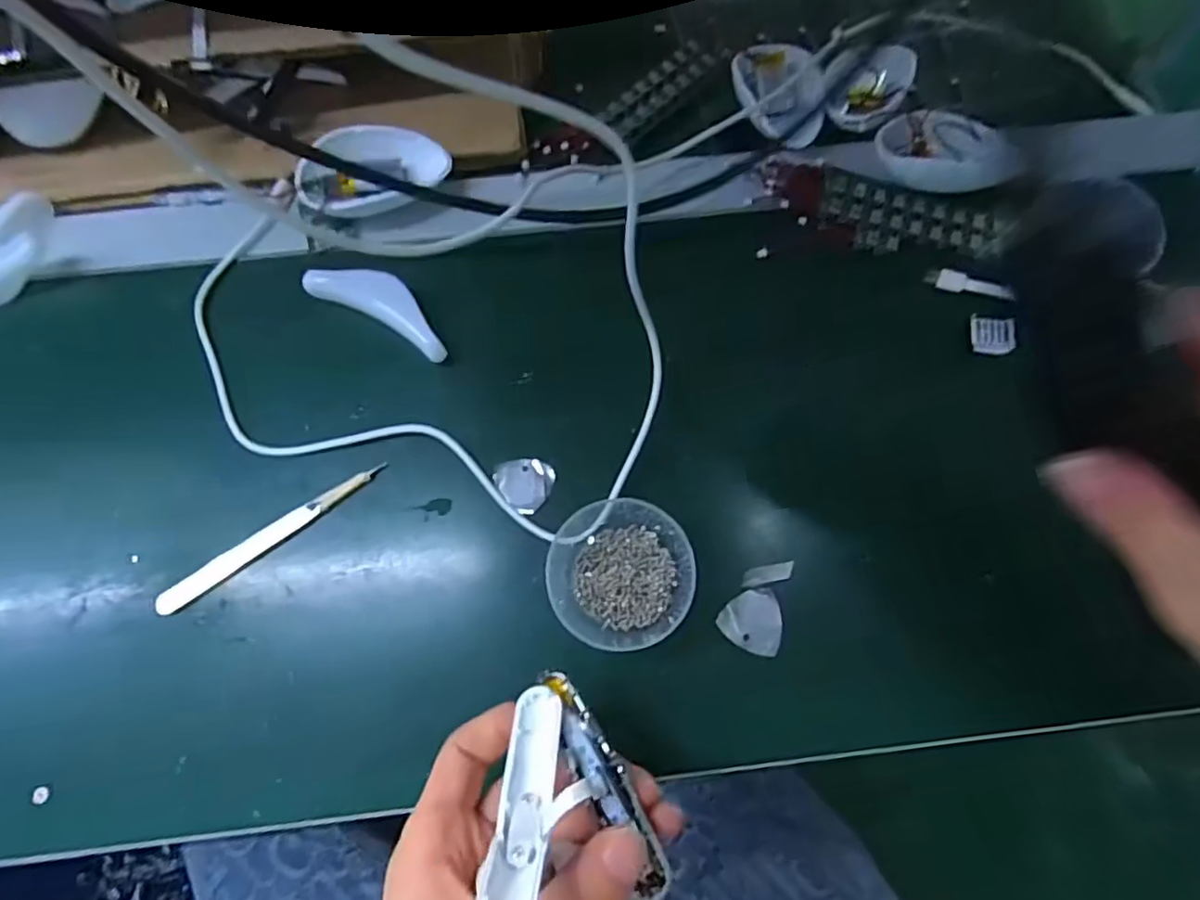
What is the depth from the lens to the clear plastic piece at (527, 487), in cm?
33.3
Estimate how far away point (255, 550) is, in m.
0.32
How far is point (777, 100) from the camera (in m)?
0.38
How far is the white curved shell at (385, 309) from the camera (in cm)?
34.7
